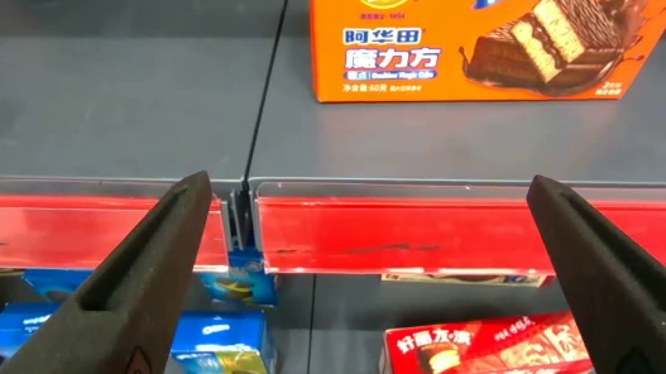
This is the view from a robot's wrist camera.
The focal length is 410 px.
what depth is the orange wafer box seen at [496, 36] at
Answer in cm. Around 20.8 centimetres.
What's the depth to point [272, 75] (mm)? Maybe 258 millimetres.
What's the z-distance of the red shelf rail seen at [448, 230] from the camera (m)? Close to 0.200 metres.
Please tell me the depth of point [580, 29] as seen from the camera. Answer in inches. 8.1 inches, roughly.
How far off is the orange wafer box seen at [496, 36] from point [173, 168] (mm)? Around 176 millimetres.
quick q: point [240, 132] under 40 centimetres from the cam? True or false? true
